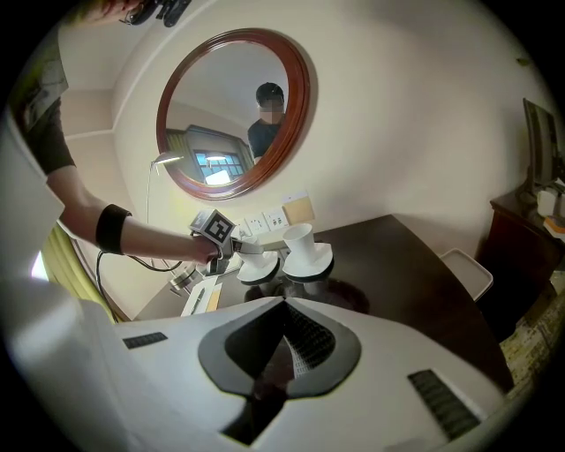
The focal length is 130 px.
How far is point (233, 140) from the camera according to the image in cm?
43.5

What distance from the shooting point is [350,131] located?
0.349 m

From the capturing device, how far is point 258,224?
0.573m

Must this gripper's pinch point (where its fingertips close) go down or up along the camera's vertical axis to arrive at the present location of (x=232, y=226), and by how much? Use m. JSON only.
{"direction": "up", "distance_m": 0.059}

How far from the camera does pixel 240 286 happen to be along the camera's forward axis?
38.4 cm

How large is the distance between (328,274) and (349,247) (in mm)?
112

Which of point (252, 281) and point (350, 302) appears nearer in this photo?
point (350, 302)

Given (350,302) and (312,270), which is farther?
(312,270)

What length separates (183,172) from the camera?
0.541 meters

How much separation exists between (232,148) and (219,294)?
1.724 ft

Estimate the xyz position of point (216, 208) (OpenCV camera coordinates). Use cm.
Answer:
(-32.4, -9.7, 59.7)

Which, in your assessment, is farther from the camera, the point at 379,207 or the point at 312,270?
the point at 379,207

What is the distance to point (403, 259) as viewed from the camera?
239 millimetres

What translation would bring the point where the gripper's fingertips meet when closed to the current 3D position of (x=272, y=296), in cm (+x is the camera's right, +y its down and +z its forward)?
(-2.2, 11.3, 20.1)

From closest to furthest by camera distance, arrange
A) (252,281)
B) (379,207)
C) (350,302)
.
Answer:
1. (350,302)
2. (252,281)
3. (379,207)

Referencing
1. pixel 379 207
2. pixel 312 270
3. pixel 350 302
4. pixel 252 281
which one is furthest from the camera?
pixel 379 207

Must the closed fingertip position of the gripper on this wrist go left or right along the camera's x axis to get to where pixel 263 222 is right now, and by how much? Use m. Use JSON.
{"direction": "left", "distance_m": 0.080}

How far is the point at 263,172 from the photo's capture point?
453 mm

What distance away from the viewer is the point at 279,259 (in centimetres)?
44.9

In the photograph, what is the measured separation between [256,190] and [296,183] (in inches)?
6.37

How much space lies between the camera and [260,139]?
16.21 inches

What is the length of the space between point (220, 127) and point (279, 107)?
9.67 inches

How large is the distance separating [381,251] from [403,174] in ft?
1.007

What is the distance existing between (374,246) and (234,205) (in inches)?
21.67

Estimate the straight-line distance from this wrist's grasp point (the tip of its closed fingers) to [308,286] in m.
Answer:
0.218

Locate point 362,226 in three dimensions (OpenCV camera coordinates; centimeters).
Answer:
(27.6, -0.9, 42.9)

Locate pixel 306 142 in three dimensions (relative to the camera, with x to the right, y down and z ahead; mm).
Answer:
(77, -291, 398)
